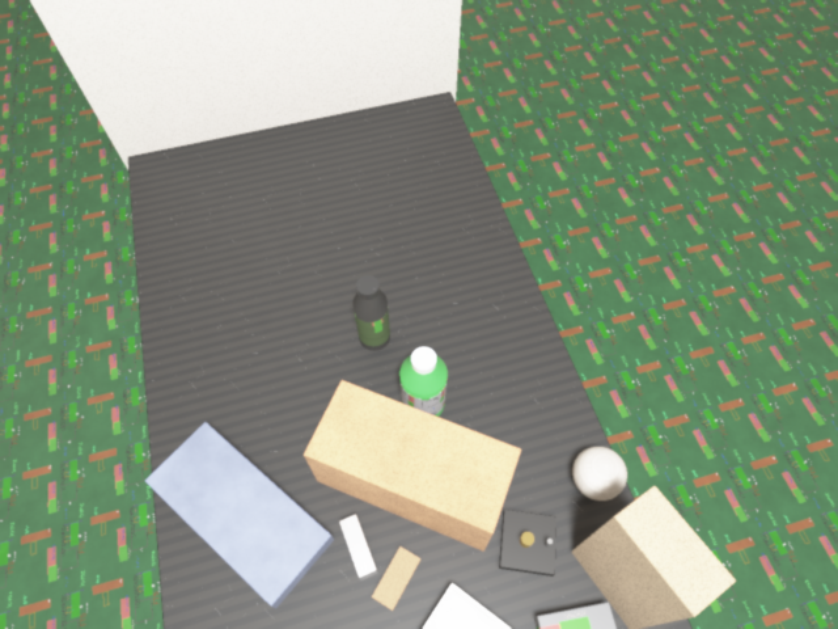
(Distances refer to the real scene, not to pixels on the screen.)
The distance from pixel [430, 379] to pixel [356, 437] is 4 inches.
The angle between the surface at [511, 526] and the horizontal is 1°.
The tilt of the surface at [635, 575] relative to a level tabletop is 90°.
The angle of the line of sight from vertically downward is 30°.
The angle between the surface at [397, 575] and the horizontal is 0°.
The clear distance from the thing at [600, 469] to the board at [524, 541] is 2 inches.
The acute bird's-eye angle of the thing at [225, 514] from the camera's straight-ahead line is 51°.
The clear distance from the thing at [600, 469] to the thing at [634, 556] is 1 inch.
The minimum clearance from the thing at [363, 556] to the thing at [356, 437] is 1 inch.
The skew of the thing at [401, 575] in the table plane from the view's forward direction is 30°.
